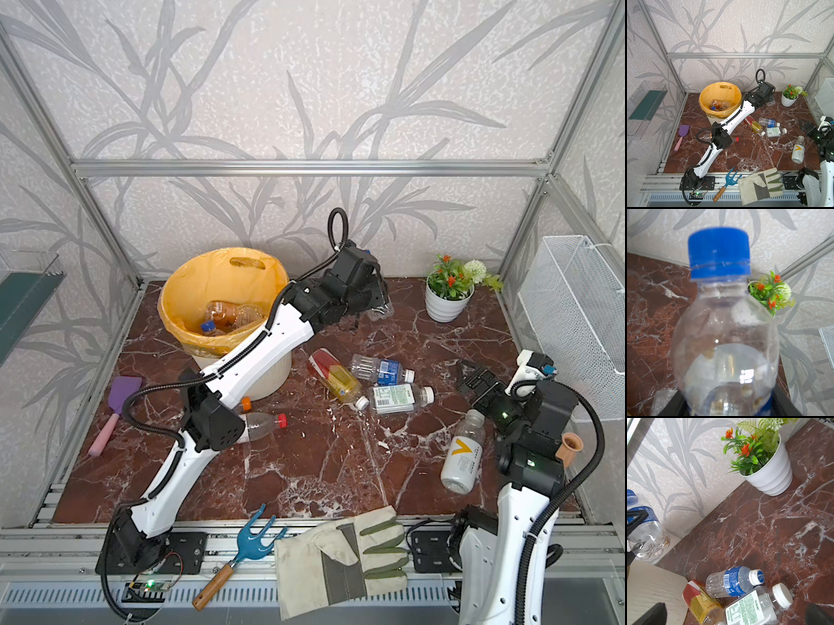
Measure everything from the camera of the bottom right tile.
<question>In terms of depth, which comes first from the camera: the surface at <792, 431> or the potted plant at <770, 471>?</question>
<answer>potted plant at <770, 471></answer>
<question>From the camera's point of view, how much farther is the surface at <660, 498> than the surface at <642, 568>? Answer in cm. Just the number.</question>
<answer>20.2</answer>
<question>Out of the surface at <759, 580> and the surface at <659, 475>, which is closer in?</question>
<answer>surface at <759, 580></answer>
<question>Less than 70 cm from the camera: is that where the surface at <707, 584> is? Write 1 for yes and 0 for no.</question>
<answer>1</answer>
<question>Tell me how far into the scene the surface at <659, 421> sits, measured from the camera. Answer in cm. Just the number.</question>
<answer>46.2</answer>
